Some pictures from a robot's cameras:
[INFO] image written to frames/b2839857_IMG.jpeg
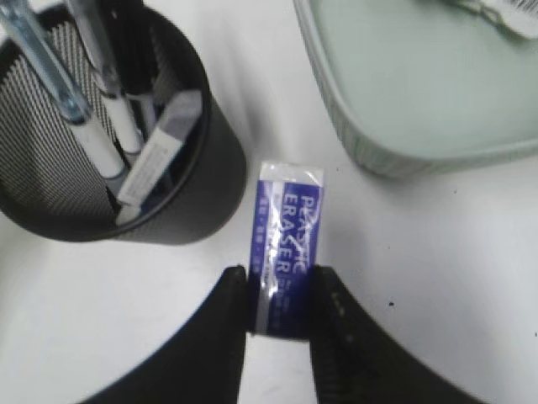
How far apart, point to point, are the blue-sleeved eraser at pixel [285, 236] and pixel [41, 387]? 19.1cm
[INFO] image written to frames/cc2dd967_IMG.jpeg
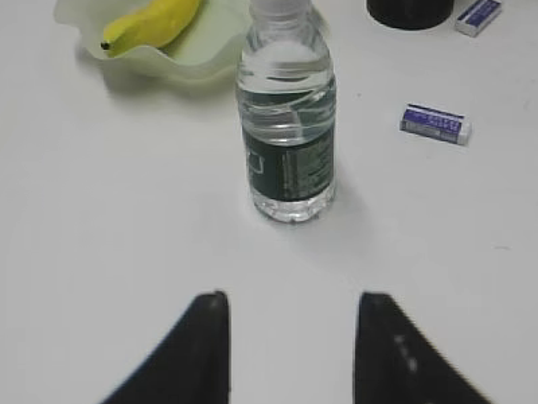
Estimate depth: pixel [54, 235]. 44.9cm
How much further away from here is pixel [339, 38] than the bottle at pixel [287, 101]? 20.6cm
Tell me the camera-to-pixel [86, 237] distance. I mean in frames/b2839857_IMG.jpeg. 13.7cm
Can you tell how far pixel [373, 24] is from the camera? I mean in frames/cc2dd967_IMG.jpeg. 57.7cm
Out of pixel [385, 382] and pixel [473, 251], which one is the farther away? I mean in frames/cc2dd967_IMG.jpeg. Pixel [473, 251]
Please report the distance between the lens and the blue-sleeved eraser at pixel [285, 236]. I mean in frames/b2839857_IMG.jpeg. 11.9cm
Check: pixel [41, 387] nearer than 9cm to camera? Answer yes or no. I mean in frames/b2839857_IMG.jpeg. No
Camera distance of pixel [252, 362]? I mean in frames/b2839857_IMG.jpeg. 22.0cm
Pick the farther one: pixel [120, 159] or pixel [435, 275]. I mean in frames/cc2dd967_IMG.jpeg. Pixel [120, 159]
